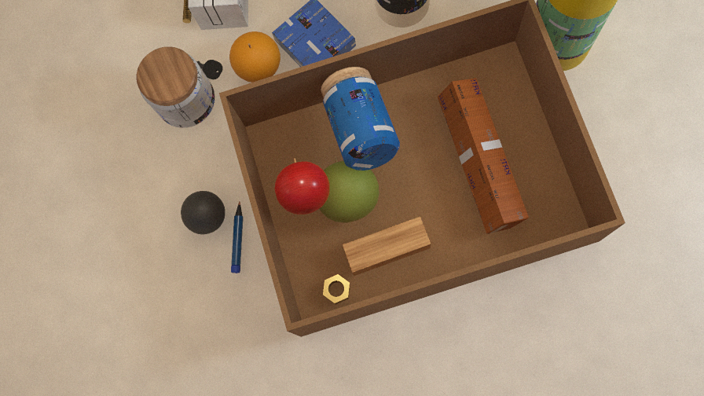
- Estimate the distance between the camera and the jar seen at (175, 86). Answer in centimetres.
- About 97.1 cm
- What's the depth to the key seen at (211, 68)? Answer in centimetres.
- About 107.4 cm
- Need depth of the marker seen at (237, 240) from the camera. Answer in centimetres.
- About 100.7 cm
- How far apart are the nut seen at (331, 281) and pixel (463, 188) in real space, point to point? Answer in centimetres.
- About 21.1 cm
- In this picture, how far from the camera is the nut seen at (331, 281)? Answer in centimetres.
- About 97.8 cm
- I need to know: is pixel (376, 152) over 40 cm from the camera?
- Yes
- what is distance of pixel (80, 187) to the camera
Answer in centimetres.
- About 105.1 cm
